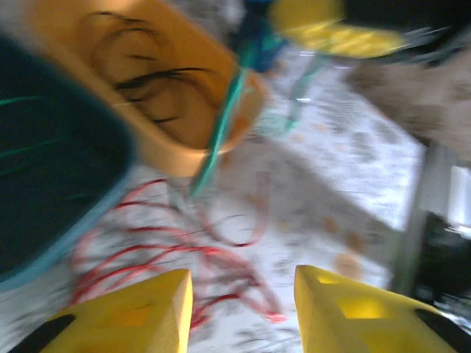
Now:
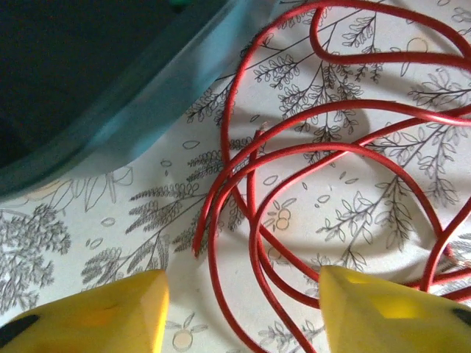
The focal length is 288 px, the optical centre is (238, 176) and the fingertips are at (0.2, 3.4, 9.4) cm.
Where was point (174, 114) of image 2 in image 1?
[52, 263]
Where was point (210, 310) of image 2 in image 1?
out of view
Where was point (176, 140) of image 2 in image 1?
[44, 279]
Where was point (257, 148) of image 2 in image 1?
[95, 274]
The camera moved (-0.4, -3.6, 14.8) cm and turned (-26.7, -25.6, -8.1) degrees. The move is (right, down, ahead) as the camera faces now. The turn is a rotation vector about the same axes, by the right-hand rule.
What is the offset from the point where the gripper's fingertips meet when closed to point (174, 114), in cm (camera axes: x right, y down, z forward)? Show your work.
Same point in image 1: (52, 263)
Lens distortion: too large to triangulate
Depth ≈ 10.3 cm
Right of the camera = (x − centre x) × depth ÷ focal length = (174 − 238) × 10.3 ÷ 288 = -2.3 cm
Down from the camera = (y − centre y) × depth ÷ focal length = (114 − 176) × 10.3 ÷ 288 = -2.2 cm
From the fingertips = (right, down, depth) − fingertips = (-2.3, -2.2, 10.3) − (0.2, 3.4, 9.4) = (-2.5, -5.6, 0.9) cm
Between the fingers? no
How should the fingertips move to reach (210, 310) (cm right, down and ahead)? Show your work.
Same point in image 1: out of view, so can't triangulate
Depth ≈ 11.8 cm
Right of the camera = (x − centre x) × depth ÷ focal length = (210 − 238) × 11.8 ÷ 288 = -1.1 cm
Down from the camera = (y − centre y) × depth ÷ focal length = (310 − 176) × 11.8 ÷ 288 = 5.5 cm
From the fingertips = (right, down, depth) − fingertips = (-1.1, 5.5, 11.8) − (0.2, 3.4, 9.4) = (-1.3, 2.1, 2.4) cm
Between the fingers? no
